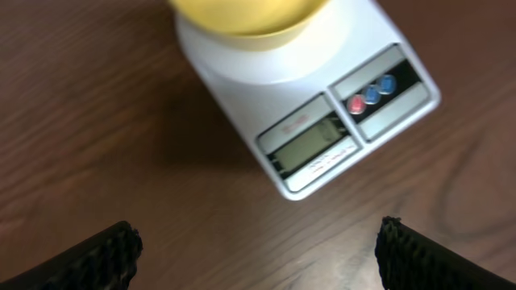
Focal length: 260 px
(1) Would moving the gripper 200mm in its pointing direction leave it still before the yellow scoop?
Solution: No.
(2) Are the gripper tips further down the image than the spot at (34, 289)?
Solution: No.
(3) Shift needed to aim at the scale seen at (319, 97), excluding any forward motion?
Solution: Right: 48mm and up: 15mm.
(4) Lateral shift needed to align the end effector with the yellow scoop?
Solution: Left: 8mm.
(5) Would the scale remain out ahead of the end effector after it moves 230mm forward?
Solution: No.
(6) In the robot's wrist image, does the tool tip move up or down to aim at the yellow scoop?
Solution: Up.
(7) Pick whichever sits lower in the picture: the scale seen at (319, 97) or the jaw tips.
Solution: The jaw tips.
